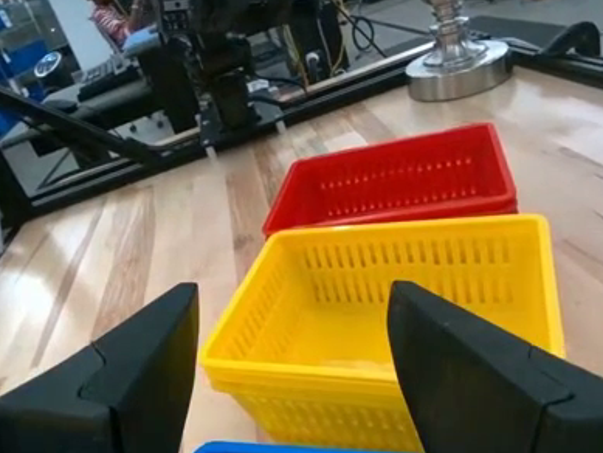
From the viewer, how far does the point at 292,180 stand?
0.41 metres

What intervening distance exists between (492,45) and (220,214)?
0.44 metres

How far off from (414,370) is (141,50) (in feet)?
3.54

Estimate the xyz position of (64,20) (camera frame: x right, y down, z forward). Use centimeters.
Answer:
(-187.5, -162.7, 374.2)

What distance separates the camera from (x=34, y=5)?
12.017ft

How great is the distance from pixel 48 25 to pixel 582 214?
4.33 m

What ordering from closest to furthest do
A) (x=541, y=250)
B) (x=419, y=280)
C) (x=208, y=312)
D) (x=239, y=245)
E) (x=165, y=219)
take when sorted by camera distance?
(x=541, y=250) < (x=419, y=280) < (x=208, y=312) < (x=239, y=245) < (x=165, y=219)

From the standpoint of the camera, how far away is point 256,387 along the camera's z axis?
23.2 cm

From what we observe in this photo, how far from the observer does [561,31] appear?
65.9cm

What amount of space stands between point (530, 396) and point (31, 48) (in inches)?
176.79

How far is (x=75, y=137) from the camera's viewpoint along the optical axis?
678 mm

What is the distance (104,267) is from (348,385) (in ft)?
1.26

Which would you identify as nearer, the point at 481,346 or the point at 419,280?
the point at 481,346

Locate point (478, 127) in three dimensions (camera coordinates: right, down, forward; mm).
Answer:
(126, -72, 380)

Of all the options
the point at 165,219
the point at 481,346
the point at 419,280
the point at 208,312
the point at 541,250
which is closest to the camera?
the point at 481,346

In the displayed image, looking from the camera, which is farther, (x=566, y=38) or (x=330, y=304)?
(x=566, y=38)

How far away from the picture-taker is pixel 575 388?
6.7 centimetres

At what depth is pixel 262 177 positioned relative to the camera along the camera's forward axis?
1.976ft

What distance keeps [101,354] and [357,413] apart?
0.18 m

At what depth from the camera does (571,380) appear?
6.9cm

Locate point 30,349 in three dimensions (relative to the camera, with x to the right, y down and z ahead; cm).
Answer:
(-24.3, 11.1, 42.5)

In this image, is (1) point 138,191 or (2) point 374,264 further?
(1) point 138,191

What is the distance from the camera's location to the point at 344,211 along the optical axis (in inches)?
17.02
